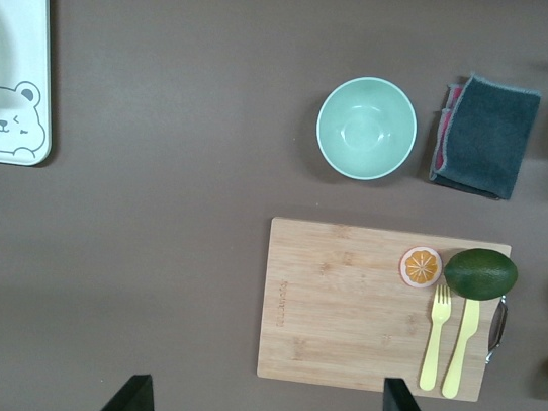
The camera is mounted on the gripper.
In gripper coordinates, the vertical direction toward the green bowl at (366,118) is up.
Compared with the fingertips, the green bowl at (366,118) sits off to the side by 103 mm to the right.
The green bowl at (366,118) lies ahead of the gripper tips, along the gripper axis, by 364 mm.
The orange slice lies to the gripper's right.
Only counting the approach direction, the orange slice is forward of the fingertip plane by 369 mm.
